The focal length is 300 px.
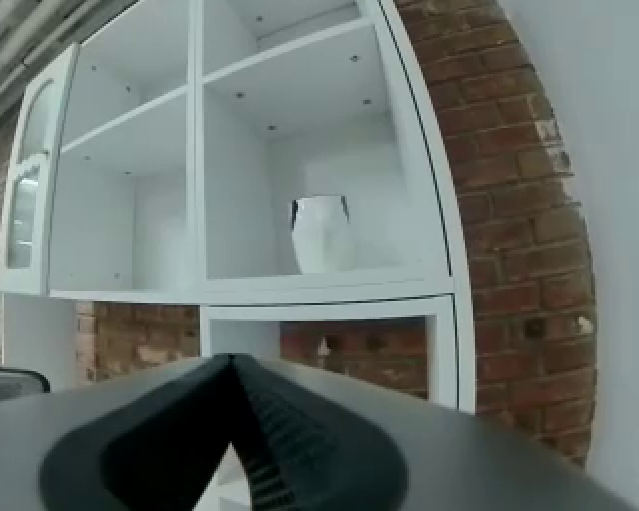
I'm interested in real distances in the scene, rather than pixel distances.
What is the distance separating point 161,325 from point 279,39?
0.819 meters

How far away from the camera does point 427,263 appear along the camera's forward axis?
0.998 feet

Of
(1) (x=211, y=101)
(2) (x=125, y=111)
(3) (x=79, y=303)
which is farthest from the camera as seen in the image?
(3) (x=79, y=303)

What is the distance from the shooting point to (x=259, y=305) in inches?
13.64

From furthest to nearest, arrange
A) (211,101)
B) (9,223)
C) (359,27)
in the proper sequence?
1. (9,223)
2. (211,101)
3. (359,27)

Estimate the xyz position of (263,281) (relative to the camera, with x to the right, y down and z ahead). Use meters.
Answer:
(-0.063, 0.031, 0.345)

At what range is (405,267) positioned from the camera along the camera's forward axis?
30.9 cm

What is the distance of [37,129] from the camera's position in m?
0.517

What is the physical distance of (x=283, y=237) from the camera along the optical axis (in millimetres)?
598

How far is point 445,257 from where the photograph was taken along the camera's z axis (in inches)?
11.80

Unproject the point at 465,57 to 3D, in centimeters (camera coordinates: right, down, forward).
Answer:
(34.5, -41.1, 58.1)

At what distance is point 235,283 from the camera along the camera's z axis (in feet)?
1.161

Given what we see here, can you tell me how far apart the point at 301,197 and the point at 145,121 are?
33.5cm

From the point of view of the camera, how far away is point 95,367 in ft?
2.709

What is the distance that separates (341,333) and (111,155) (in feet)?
2.097

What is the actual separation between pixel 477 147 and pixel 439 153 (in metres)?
0.352

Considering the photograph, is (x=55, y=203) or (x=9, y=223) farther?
(x=9, y=223)

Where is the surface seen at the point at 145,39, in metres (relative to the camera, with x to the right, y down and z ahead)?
(-0.409, -0.542, 0.547)

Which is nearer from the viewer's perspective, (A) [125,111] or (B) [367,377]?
(B) [367,377]

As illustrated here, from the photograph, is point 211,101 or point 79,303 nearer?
point 211,101

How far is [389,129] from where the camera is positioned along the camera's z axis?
0.552 m

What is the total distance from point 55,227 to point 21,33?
54.47 inches

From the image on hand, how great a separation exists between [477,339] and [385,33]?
0.527 meters
